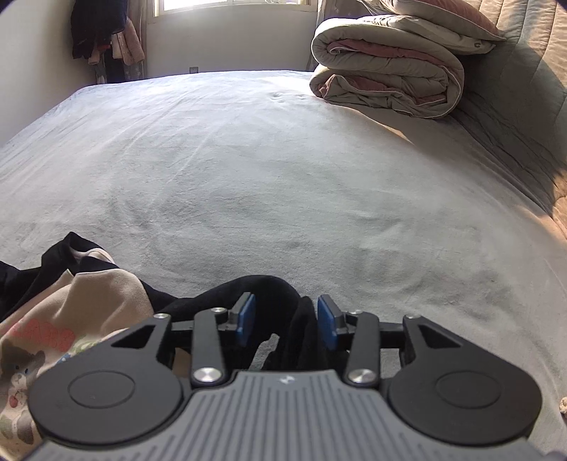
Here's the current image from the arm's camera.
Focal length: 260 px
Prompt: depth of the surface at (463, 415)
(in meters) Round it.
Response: Approximately 0.04 meters.

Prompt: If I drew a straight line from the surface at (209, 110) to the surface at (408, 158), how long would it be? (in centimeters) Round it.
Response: Approximately 52 centimeters.

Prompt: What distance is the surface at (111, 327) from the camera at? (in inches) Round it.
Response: Approximately 7 inches.

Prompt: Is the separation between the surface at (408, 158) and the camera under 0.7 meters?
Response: Yep.

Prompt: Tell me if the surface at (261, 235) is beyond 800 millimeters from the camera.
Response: Nope.

